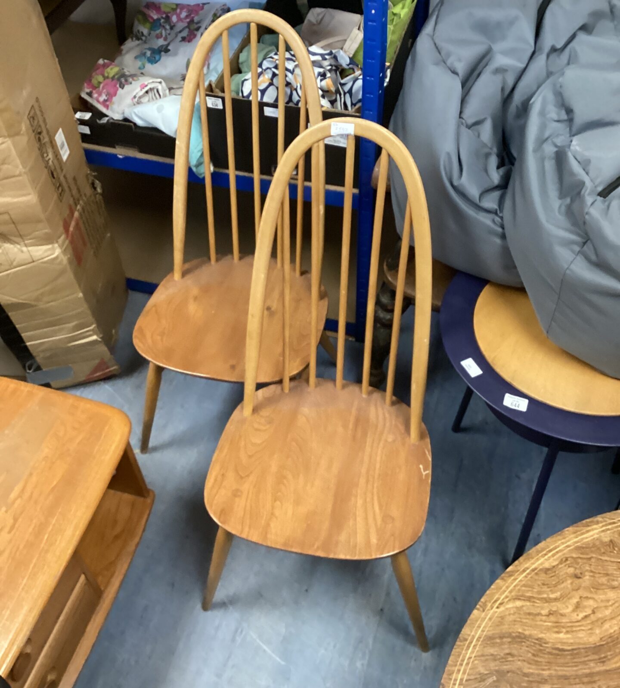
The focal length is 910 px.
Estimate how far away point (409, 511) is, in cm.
161.3
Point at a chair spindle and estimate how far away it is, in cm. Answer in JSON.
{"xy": [344, 256], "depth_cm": 160.3}
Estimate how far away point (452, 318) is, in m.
1.79
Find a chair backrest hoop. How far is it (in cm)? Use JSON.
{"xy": [420, 241], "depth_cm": 149.8}
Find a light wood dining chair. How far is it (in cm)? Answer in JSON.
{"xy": [331, 427], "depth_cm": 173.2}
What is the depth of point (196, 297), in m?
1.94
